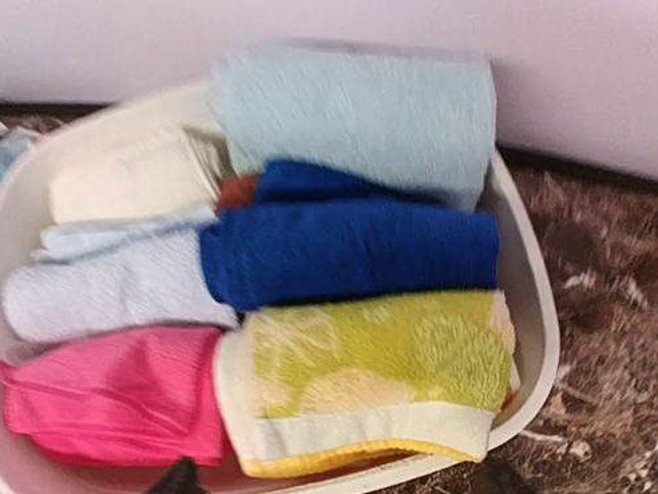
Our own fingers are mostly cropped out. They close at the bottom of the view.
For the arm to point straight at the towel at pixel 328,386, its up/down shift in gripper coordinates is 2 inches down.
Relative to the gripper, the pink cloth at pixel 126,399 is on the left.
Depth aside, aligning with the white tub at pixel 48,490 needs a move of 7 inches to the left and 5 inches down.
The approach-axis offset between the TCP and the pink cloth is 4 inches.
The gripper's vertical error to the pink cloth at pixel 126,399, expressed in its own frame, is 3 inches down.
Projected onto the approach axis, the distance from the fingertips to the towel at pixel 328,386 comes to 3 inches.
